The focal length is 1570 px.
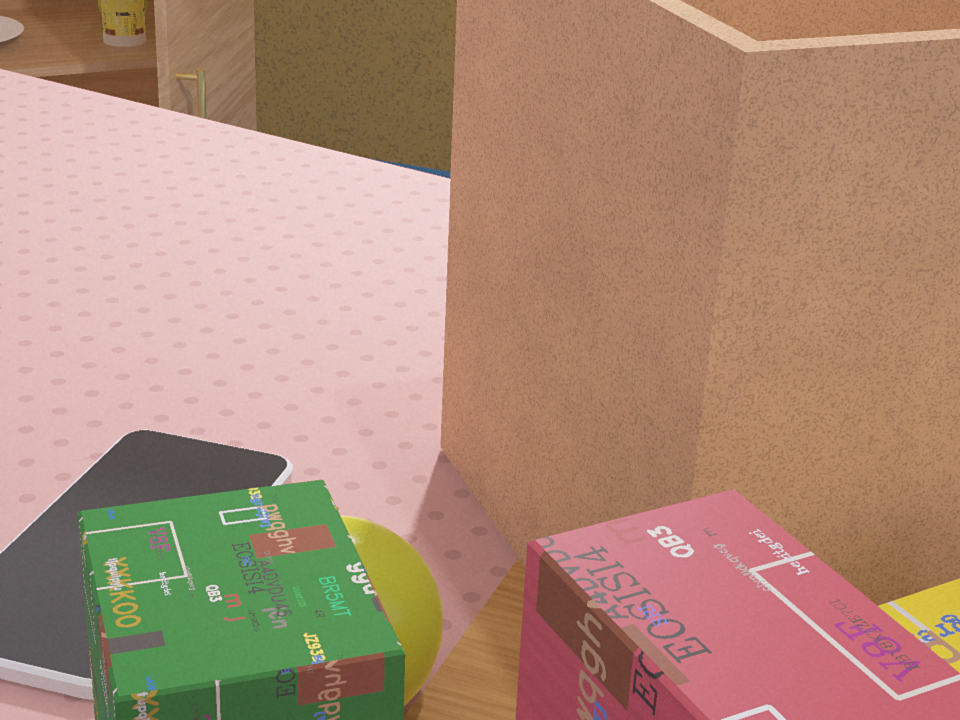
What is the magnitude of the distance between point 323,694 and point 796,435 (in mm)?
177

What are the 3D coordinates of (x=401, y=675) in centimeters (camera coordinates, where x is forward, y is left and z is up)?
(32.6, 1.6, -6.5)

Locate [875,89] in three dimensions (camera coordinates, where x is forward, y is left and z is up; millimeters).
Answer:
(400, -101, 69)

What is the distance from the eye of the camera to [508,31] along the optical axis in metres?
0.522

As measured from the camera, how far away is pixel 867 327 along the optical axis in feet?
1.425

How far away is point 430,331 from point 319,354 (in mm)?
58

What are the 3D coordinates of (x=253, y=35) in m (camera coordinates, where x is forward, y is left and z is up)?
(2.228, 0.321, 0.460)

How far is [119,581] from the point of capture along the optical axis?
341mm

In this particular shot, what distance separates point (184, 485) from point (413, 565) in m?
0.155

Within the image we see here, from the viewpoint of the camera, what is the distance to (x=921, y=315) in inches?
17.30

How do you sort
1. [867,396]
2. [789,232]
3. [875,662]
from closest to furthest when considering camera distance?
1. [875,662]
2. [789,232]
3. [867,396]

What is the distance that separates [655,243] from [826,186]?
53 mm

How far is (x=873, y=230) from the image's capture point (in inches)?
16.54

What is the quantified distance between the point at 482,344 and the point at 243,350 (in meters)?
0.175

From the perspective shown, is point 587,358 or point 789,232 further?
point 587,358

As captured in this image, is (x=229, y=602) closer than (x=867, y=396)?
Yes

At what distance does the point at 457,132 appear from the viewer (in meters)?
0.580

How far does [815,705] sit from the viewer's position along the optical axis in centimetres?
19.9

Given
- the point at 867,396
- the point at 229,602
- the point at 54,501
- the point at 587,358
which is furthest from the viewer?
the point at 54,501

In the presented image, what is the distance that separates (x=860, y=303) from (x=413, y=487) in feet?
0.783

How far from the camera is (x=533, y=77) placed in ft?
1.663

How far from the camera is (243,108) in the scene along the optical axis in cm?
221.3
